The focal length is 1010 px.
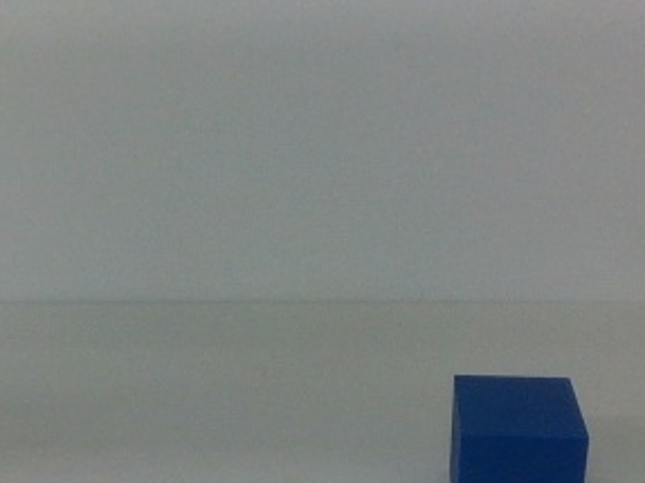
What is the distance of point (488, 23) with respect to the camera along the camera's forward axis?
1.993 feet

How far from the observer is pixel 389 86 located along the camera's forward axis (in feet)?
2.033

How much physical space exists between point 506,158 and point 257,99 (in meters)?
0.156

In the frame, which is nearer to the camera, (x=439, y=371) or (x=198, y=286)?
(x=439, y=371)

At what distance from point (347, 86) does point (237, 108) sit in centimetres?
6.8

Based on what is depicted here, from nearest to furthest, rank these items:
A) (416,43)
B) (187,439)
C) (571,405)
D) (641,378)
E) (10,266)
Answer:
(571,405) → (187,439) → (641,378) → (416,43) → (10,266)

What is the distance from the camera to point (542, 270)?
25.92 inches

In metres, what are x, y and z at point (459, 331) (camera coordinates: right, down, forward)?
(0.083, 0.055, 0.623)

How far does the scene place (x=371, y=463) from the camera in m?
0.483

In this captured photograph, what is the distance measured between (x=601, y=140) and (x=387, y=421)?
23.0 centimetres

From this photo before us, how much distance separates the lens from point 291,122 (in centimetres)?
62.7

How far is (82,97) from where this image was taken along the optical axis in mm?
622

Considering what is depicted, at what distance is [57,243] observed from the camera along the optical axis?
25.76 inches

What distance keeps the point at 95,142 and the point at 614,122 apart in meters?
0.315

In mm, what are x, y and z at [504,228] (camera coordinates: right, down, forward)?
(114, -8, 649)

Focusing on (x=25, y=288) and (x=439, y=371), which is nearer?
(x=439, y=371)

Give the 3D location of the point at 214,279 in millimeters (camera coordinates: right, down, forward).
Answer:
(-71, 25, 662)

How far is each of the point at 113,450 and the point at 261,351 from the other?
0.131 m

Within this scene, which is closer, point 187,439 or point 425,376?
point 187,439

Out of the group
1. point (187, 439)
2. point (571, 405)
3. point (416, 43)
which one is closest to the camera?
point (571, 405)

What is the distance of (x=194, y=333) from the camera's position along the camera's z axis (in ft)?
2.041

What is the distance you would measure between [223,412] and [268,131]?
0.188 meters

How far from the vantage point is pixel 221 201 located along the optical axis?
644mm
